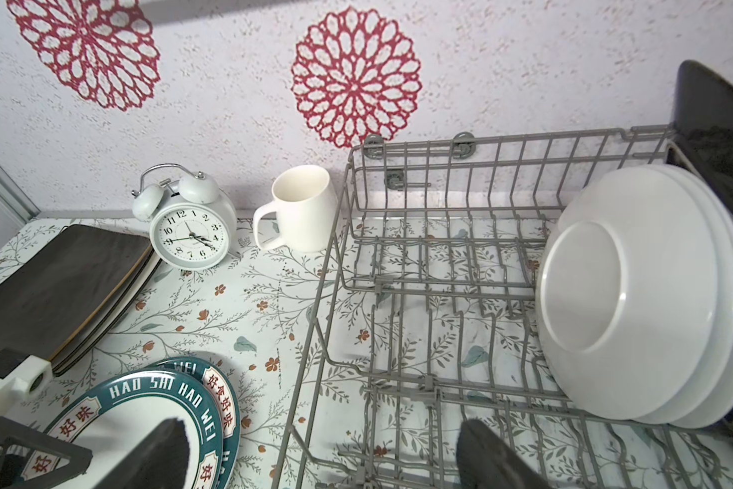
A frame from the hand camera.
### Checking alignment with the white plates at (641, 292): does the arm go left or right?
right

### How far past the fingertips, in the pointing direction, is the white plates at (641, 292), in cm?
12.1

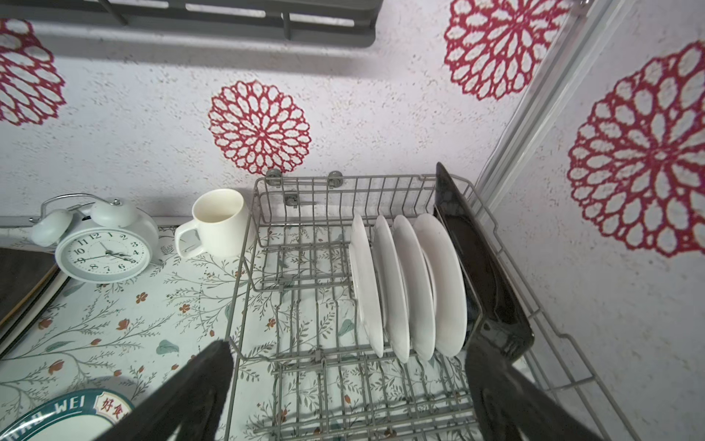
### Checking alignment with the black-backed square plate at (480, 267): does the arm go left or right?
right

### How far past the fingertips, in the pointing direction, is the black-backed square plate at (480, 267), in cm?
14.5

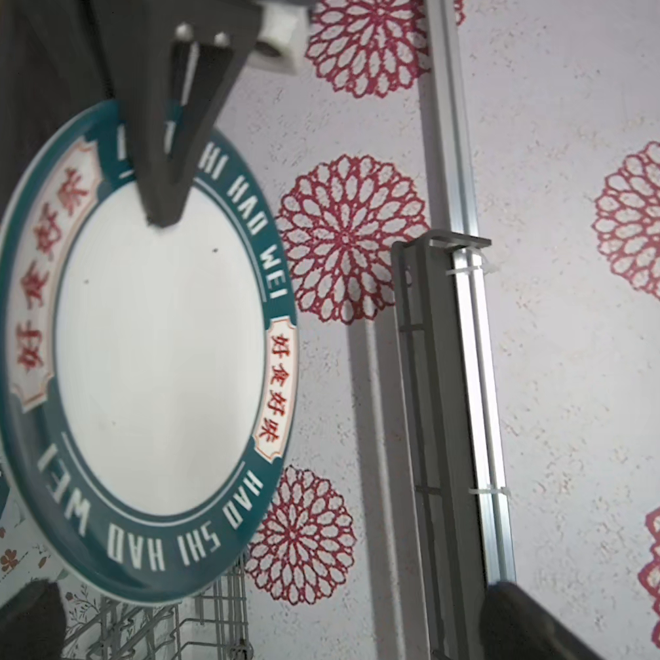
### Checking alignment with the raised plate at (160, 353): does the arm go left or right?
left

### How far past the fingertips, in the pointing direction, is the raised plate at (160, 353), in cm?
10.7

